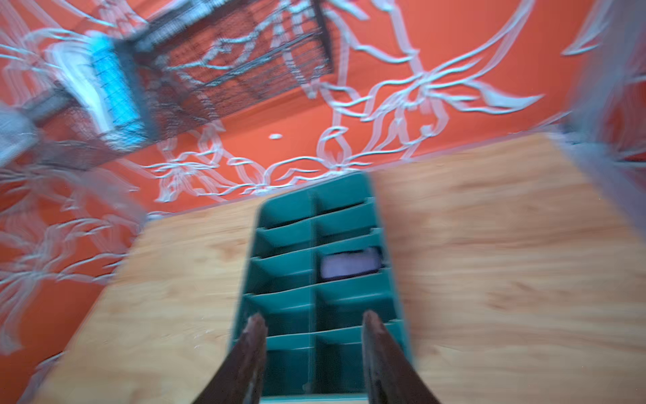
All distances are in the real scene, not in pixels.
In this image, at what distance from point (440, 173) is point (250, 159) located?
0.445 metres

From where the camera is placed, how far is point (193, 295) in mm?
508

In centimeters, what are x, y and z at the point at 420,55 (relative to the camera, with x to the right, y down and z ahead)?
(17.7, -22.4, 38.5)

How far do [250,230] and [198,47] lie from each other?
14.50 inches

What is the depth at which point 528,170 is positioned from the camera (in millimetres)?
387

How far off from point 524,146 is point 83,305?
3.753 feet

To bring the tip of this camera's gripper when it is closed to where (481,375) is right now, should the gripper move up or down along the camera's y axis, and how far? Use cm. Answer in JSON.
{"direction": "down", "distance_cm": 14.3}

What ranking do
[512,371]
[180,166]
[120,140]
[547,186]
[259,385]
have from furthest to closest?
[180,166], [120,140], [547,186], [512,371], [259,385]

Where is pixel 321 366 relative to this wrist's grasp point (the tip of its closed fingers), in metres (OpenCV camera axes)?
(0.008, 0.167, 0.213)

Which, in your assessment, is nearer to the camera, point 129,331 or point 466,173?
point 466,173

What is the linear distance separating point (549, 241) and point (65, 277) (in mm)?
1080

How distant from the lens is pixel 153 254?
0.669 meters

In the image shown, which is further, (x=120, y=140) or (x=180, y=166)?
(x=180, y=166)

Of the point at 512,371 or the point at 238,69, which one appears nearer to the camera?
the point at 512,371

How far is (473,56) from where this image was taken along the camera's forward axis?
14.89 inches

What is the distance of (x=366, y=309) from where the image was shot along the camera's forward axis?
0.351 meters

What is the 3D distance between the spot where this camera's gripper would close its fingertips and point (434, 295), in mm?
303

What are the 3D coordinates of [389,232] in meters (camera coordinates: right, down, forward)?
(0.134, 0.063, 0.418)

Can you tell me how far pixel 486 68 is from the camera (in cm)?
38.9

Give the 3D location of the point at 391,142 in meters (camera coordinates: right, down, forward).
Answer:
(0.170, -0.112, 0.510)

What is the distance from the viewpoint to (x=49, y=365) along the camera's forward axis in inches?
22.51

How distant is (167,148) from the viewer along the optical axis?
1.950 ft

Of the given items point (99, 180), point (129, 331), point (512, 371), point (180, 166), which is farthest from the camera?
point (99, 180)

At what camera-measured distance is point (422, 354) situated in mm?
294

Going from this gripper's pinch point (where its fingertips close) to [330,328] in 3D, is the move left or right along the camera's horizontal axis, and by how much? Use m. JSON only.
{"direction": "right", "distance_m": 0.024}

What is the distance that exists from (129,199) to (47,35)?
0.485 m

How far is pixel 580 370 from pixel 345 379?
0.254m
